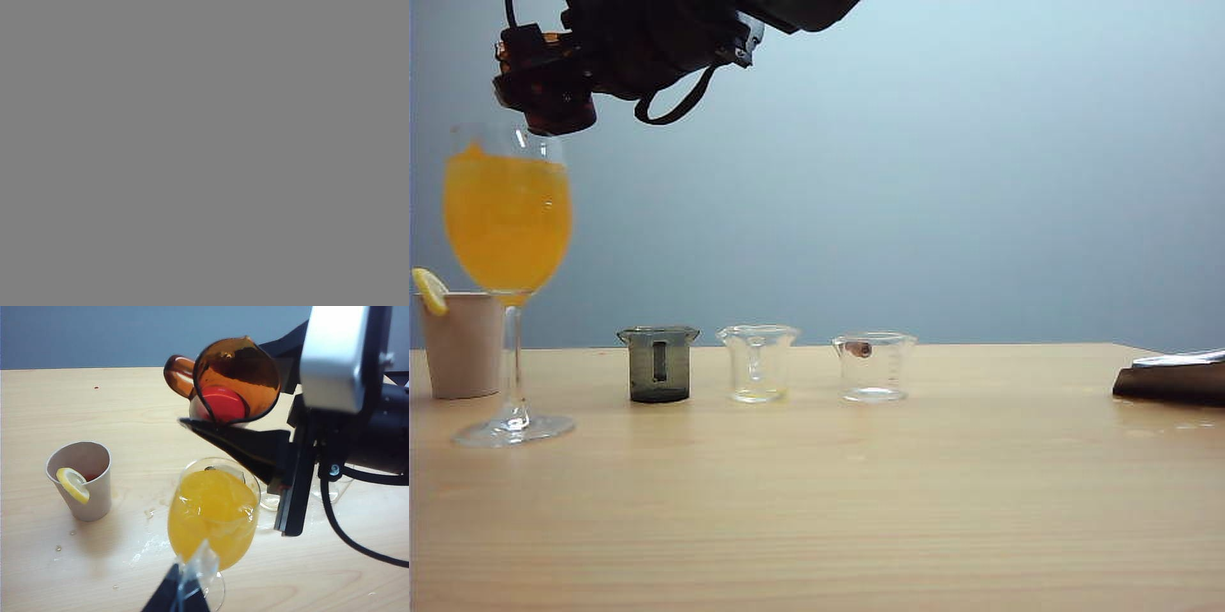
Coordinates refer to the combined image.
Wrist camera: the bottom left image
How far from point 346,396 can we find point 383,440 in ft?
0.28

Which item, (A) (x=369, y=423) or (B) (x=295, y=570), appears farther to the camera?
(B) (x=295, y=570)

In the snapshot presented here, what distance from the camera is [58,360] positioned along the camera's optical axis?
1.38 meters

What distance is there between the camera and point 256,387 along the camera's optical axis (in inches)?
8.07

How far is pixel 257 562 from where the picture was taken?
397mm

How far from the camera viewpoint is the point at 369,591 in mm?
388

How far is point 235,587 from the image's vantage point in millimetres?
370

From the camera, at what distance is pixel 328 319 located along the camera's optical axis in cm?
11.6

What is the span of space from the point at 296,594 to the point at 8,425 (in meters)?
0.54

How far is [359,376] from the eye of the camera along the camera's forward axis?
0.11 m

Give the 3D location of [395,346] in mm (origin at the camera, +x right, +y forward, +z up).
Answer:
(1536, 2400, 939)

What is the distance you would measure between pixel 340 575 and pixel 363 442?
288 millimetres

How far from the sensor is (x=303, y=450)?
189 millimetres

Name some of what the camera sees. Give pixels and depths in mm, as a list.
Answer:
- amber translucent measuring cup (236, 379): 210 mm

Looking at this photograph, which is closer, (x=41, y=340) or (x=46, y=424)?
(x=46, y=424)

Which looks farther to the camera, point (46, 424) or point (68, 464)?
point (46, 424)

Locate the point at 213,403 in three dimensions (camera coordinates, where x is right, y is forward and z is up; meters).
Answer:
(0.003, 0.199, 0.039)

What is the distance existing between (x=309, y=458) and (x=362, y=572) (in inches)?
12.02
